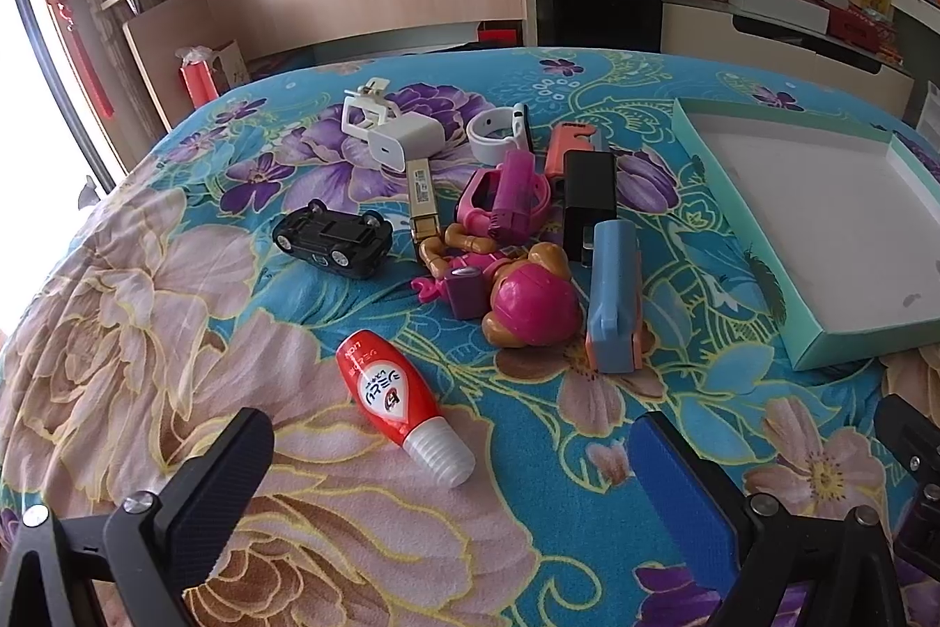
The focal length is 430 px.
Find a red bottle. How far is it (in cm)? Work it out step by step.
Pixel: (388, 387)
Opposite edges: (380, 432), (428, 389)
Size in the image = sqrt((428 - 380)**2 + (432 - 389)**2) = 64 px
Actual size ~ 2.5 cm
Depth = focal length * actual size / size in the image = 430 * 2.5 / 64 = 16.8 cm
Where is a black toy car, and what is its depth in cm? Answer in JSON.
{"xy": [341, 243], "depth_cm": 21.6}
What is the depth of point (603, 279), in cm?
16.4
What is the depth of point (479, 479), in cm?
15.0
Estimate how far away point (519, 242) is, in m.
0.21
